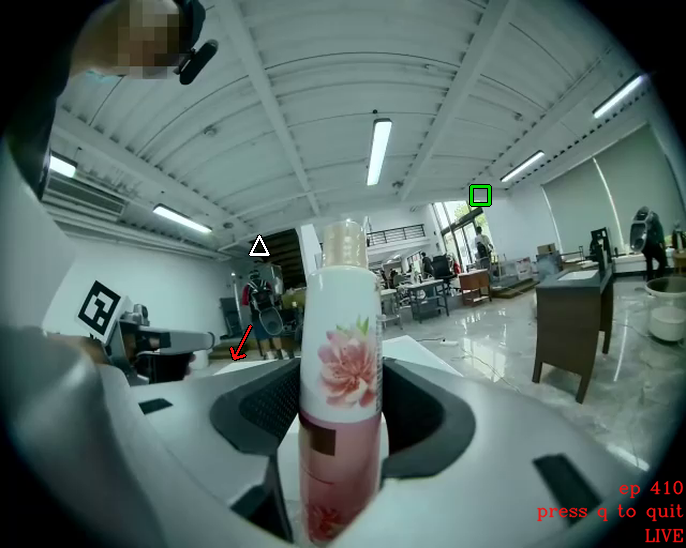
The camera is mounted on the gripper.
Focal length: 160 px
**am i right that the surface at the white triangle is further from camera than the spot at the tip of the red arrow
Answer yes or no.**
yes

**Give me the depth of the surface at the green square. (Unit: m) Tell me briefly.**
Close to 3.26 m.

